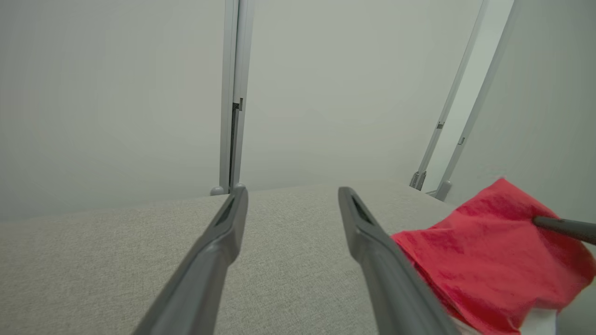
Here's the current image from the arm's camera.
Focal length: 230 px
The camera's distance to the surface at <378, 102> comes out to 35 inches.
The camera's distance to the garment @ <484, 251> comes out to 10 inches.
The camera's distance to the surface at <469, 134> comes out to 39 inches.
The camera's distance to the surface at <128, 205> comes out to 23 inches.
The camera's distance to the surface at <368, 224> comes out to 3 inches.
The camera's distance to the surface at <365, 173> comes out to 39 inches.
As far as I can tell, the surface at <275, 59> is 25 inches from the camera.
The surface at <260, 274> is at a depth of 10 inches.
